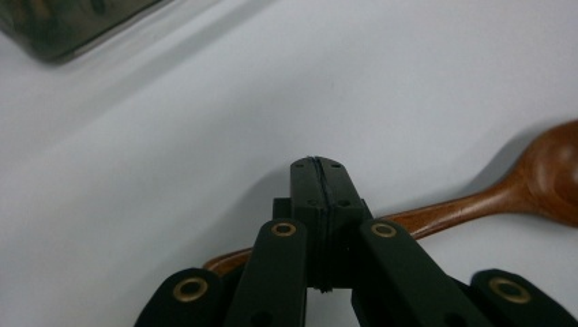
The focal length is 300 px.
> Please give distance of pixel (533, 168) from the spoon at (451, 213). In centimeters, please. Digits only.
4.7
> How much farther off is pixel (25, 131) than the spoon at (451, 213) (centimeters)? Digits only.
2.7
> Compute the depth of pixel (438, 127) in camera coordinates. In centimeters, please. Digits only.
12.6
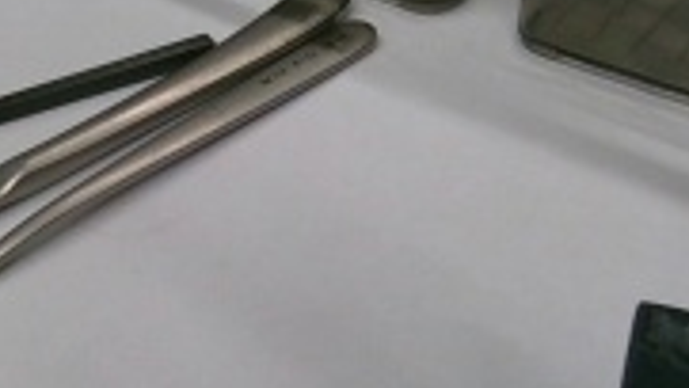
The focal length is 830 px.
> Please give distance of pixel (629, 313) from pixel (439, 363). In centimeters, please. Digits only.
3.8
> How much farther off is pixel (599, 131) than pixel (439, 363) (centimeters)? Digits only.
4.4
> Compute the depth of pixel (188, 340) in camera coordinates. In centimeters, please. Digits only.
16.7
